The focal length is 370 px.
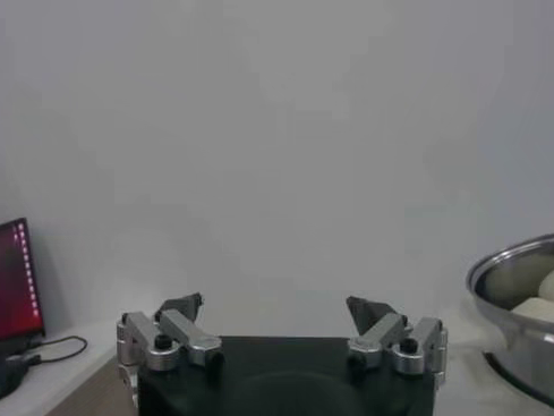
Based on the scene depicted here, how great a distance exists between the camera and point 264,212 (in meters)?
0.690

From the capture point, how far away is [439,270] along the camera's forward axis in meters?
0.640

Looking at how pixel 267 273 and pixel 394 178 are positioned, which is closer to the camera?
pixel 394 178

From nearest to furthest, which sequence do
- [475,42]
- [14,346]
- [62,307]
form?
[475,42], [14,346], [62,307]

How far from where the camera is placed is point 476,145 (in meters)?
0.604

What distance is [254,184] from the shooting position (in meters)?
0.688

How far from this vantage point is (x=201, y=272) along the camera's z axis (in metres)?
0.728

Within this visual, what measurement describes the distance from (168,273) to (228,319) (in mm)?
151

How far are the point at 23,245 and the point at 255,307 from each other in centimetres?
51.1

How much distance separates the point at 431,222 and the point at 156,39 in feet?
1.964

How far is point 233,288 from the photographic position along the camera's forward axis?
71.8cm

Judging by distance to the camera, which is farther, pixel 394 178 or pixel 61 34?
pixel 61 34

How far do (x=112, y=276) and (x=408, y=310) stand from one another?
58.7 centimetres

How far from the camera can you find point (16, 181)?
2.592ft

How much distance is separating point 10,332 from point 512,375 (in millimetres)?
883

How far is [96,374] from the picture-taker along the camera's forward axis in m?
0.677

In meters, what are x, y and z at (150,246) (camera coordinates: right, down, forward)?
(-0.258, 0.078, 0.744)

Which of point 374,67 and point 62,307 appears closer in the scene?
point 374,67

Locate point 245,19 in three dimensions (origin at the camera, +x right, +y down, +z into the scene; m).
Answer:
(-0.057, -0.334, 0.660)

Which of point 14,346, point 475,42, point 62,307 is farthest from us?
point 62,307

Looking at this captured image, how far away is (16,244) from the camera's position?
2.508ft

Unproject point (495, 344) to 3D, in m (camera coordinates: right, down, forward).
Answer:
(0.193, 0.120, 0.334)

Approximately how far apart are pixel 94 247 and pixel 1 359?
253 mm
